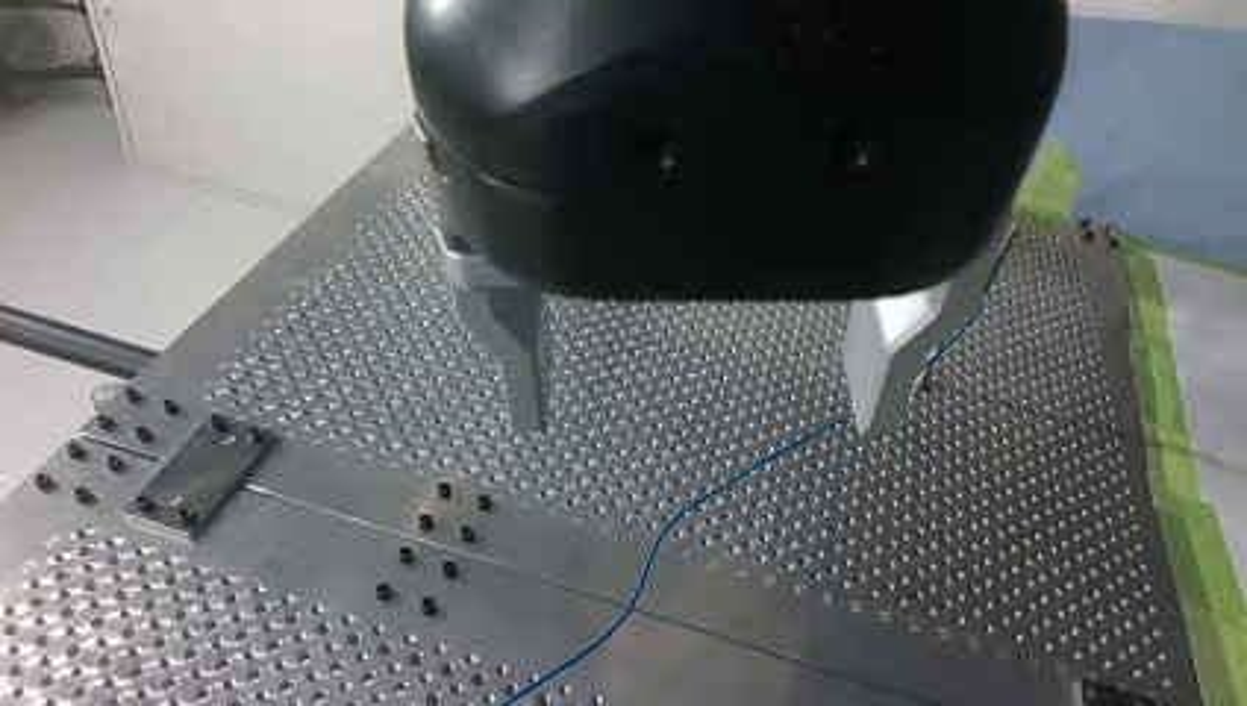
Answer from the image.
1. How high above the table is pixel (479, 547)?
0.0 cm
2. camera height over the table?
49.6 cm
